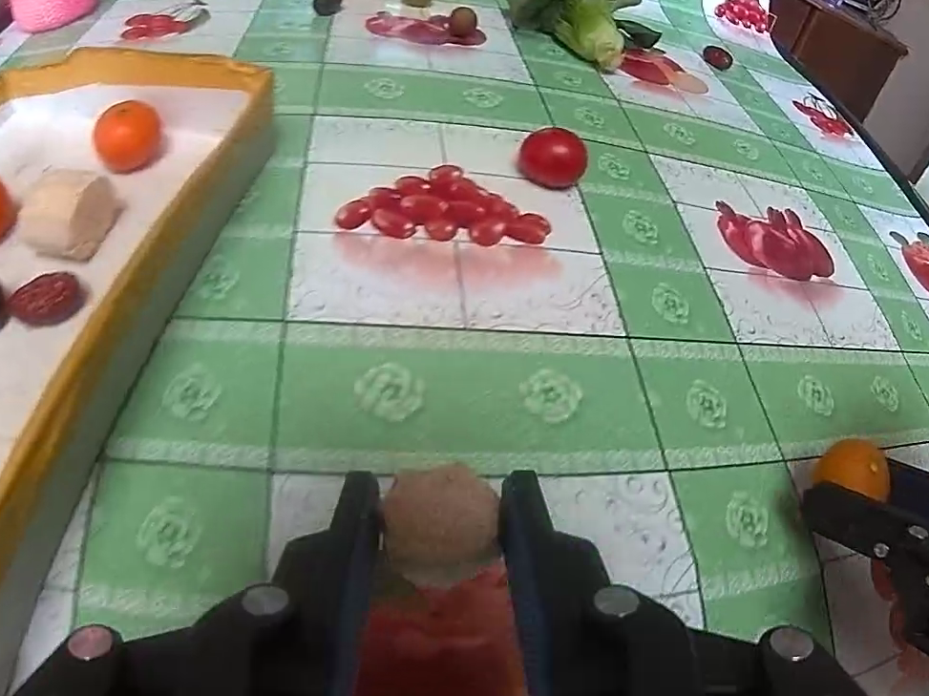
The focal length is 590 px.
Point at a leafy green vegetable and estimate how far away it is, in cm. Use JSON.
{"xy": [576, 0], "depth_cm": 37.7}
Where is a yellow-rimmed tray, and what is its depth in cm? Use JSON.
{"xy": [199, 196], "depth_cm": 19.1}
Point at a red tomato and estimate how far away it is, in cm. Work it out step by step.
Pixel: (554, 158)
Endpoints: (520, 143), (585, 172)
Span in the image = √((585 − 520)² + (172 − 143)²) = 71 px
Physical span ≈ 3.4 cm
Distance = focal length × physical span ÷ span in the image = 590 × 3.4 ÷ 71 = 28.3 cm
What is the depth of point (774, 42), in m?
0.54
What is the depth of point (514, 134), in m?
0.31
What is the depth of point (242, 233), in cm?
23.4
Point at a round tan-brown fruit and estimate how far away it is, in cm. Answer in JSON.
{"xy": [442, 525], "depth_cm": 10.6}
